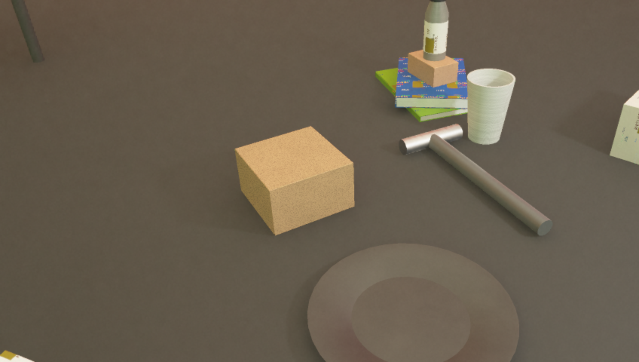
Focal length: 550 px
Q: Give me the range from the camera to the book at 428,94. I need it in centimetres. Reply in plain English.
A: That's 104 centimeters.
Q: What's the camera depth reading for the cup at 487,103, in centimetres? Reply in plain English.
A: The depth is 89 centimeters.
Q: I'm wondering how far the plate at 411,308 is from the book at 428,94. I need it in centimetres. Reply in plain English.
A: About 52 centimeters apart.
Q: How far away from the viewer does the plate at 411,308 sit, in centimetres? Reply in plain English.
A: Depth: 64 centimeters.
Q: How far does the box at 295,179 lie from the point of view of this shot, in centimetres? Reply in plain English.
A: Depth: 74 centimeters.
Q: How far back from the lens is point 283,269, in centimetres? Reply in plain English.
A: It's 71 centimeters away.
